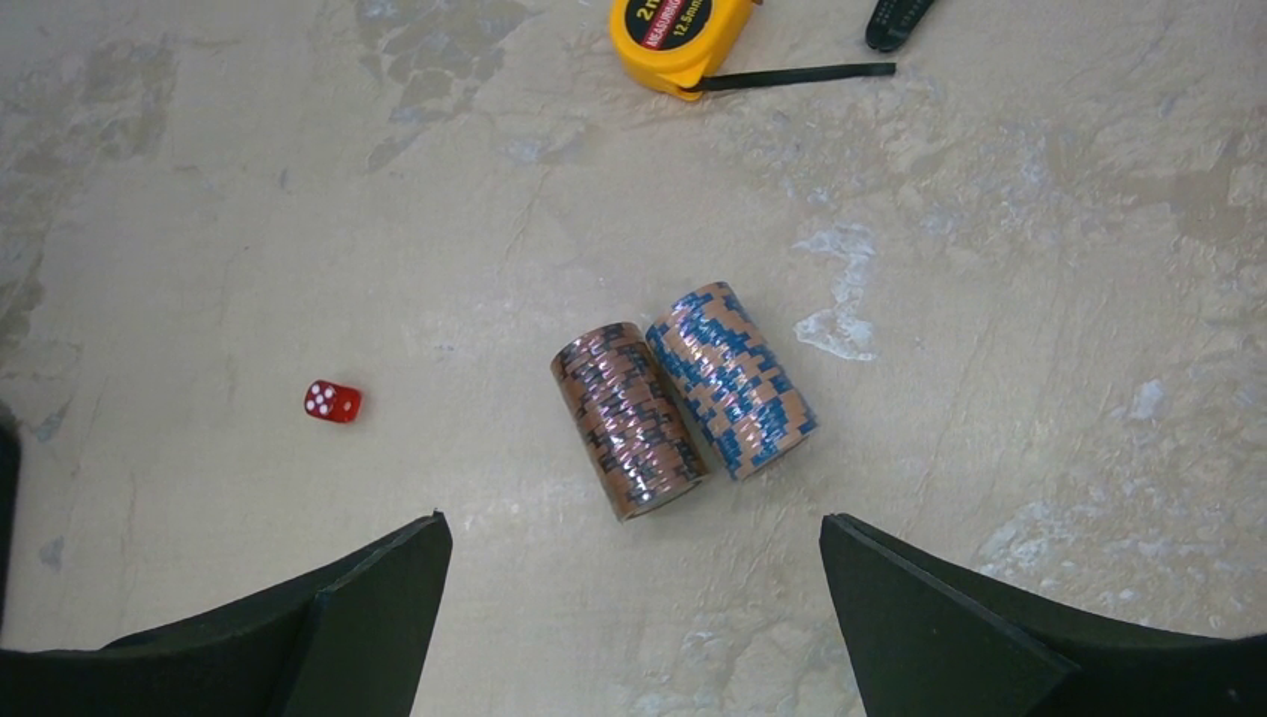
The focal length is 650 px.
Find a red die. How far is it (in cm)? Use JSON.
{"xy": [332, 402], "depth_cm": 29.8}
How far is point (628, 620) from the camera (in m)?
0.266
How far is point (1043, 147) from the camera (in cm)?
25.9
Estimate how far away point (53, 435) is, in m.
0.357
